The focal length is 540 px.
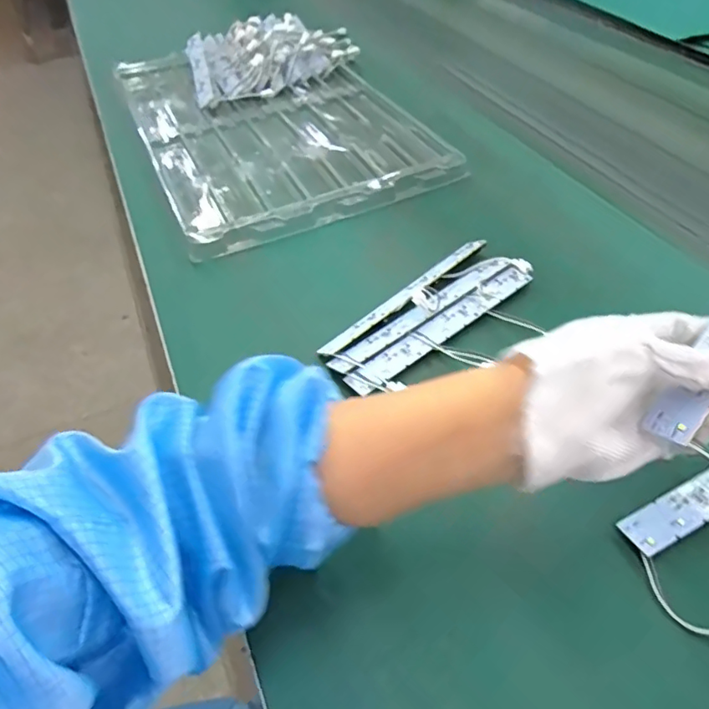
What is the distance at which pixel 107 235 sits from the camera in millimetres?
1597

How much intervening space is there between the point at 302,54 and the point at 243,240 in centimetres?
40.9

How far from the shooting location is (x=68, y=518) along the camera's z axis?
0.711 feet

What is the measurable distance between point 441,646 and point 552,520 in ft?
0.325

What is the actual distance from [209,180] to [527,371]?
485 mm

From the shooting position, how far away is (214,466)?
10.03 inches

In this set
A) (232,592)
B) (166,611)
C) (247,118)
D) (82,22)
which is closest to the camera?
(166,611)

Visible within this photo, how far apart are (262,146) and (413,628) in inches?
22.19

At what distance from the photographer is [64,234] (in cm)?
161.1

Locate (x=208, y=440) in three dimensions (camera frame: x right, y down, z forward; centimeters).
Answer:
(-7.0, 4.1, 26.0)

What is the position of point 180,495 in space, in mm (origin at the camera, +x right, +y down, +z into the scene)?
(-80, 64, 248)

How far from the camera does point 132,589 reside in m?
0.221

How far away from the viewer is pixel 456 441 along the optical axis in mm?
263

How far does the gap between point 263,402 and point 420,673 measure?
6.78 inches

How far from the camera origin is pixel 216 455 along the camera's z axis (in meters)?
0.256

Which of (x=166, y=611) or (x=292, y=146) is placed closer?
(x=166, y=611)

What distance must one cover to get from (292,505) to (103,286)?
58.01 inches

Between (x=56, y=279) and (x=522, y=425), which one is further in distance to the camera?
(x=56, y=279)

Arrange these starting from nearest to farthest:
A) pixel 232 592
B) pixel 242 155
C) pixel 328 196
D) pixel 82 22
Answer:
1. pixel 232 592
2. pixel 328 196
3. pixel 242 155
4. pixel 82 22

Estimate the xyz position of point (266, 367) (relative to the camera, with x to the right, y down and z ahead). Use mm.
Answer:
(-47, 7, 287)

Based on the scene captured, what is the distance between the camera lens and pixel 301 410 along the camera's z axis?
10.34 inches

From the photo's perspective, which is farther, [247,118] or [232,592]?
[247,118]

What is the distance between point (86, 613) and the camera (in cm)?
21.9
